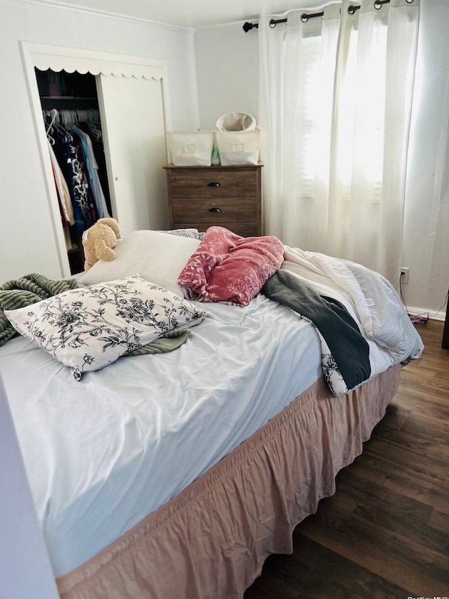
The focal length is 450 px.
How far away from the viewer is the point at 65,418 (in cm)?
116

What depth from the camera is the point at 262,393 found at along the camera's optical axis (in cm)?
140

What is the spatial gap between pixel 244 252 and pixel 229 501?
110 cm

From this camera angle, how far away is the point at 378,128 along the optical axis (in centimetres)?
309

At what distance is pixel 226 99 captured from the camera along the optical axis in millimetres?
3939

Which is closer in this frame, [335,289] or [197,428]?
[197,428]

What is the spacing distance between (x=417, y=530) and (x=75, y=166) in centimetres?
320

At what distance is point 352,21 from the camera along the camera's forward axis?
119 inches

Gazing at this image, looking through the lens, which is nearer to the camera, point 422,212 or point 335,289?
point 335,289

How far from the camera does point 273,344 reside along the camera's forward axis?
1509 millimetres

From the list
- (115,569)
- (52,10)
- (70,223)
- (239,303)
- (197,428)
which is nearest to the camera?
(115,569)

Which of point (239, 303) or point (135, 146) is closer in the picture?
point (239, 303)

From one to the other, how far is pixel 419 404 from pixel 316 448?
3.00 feet

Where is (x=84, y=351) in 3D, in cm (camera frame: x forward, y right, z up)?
(135, -42, -16)

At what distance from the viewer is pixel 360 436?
193 centimetres

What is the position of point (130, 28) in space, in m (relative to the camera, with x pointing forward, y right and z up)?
(3.39, -0.71, 2.05)

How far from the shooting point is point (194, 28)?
12.6ft

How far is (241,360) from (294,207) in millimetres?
2439

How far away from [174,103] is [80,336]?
10.2 ft

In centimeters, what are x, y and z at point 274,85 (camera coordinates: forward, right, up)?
(349, 39, 166)

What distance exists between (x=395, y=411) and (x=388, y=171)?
167 cm

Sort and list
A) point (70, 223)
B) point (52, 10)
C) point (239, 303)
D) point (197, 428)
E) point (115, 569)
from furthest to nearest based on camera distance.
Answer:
point (70, 223) → point (52, 10) → point (239, 303) → point (197, 428) → point (115, 569)

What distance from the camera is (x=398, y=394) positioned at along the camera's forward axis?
7.83ft
